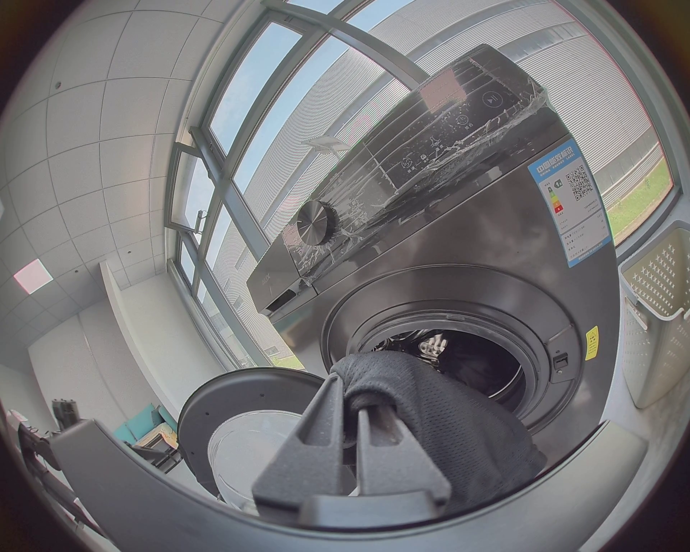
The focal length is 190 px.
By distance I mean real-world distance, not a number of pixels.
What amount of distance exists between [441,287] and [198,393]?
1.524 ft

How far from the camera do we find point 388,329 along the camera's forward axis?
0.848 ft

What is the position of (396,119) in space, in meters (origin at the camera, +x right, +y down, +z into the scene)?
(0.051, -0.159, 0.153)

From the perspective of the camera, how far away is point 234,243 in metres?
1.736

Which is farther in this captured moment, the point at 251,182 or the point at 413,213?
the point at 251,182

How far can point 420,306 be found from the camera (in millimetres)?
229

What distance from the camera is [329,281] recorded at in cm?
27.2

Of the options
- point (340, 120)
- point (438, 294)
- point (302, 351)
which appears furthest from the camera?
point (340, 120)

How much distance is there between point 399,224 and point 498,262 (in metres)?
0.111

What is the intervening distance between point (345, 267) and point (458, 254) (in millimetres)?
138

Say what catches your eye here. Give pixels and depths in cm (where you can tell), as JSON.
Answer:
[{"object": "garment", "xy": [445, 424]}, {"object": "drum", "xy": [468, 359], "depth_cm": 34.5}, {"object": "pale laundry basket", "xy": [658, 309]}]

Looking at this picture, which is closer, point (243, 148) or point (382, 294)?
point (382, 294)

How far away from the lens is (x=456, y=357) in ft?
1.212

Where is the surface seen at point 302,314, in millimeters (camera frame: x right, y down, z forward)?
(-80, 73, 339)

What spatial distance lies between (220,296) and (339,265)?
270.5cm

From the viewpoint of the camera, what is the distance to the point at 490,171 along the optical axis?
12.9 cm

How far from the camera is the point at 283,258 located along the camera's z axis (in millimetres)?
305

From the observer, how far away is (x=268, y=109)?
1.021 m
